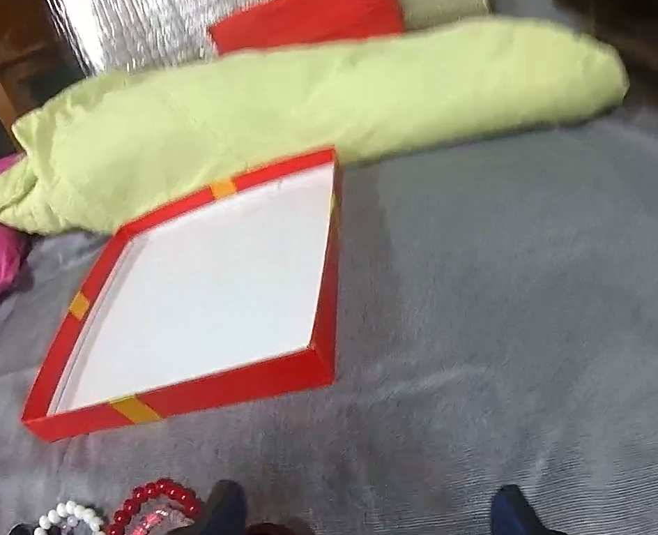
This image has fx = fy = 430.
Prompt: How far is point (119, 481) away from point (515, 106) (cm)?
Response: My estimate is 45.6 centimetres.

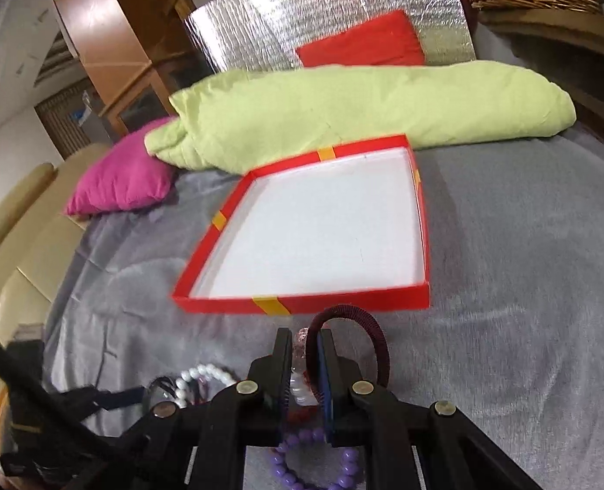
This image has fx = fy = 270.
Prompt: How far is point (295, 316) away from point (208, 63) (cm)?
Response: My estimate is 114.6 centimetres.

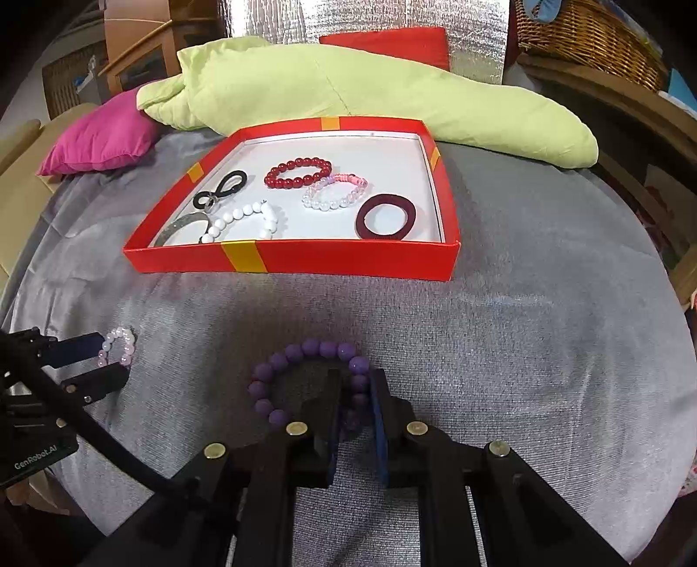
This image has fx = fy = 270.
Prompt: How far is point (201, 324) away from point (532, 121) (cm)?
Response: My estimate is 46.5 centimetres.

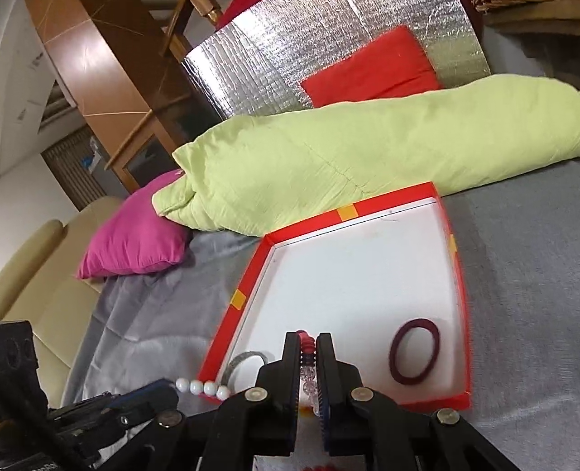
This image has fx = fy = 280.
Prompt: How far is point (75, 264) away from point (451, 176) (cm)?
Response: My estimate is 107.3 centimetres.

